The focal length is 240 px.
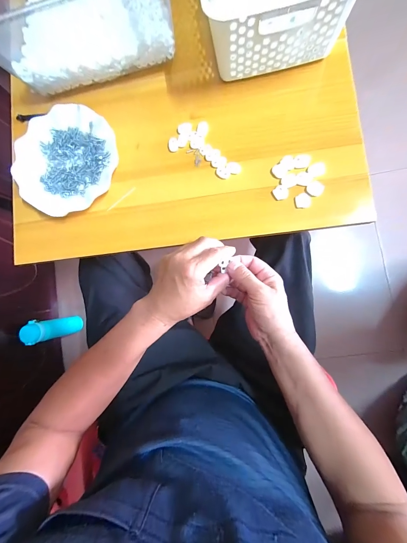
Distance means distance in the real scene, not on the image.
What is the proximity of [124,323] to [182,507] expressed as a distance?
0.670ft

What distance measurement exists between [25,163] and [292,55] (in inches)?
18.31

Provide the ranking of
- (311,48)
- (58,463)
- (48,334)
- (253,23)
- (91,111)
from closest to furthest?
(58,463) < (253,23) < (311,48) < (91,111) < (48,334)

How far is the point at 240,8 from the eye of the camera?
295mm

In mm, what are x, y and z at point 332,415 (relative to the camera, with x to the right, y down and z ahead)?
(156, 175, 293)

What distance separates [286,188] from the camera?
0.374 meters

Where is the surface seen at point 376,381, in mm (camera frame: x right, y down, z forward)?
(587, 372, 823)

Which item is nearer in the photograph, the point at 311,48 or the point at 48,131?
the point at 311,48

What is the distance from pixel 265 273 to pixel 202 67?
369mm

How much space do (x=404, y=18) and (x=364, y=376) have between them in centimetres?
126.5

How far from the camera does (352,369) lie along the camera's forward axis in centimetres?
87.9

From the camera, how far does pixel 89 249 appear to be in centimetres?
42.2

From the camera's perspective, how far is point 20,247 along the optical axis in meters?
0.429

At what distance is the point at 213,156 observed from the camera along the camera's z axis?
396 millimetres

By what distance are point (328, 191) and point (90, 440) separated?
55.2cm

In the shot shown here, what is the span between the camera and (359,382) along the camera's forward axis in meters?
0.854

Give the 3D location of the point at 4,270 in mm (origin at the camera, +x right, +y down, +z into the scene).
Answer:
(-626, -2, 763)

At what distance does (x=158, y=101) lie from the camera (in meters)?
0.417

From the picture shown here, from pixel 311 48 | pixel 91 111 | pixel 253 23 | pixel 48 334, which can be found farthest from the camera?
pixel 48 334

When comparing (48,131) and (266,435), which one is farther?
(48,131)

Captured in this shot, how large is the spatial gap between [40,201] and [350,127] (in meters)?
0.510

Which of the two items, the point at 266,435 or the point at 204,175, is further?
the point at 204,175

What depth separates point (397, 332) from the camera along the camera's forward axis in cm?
80.2
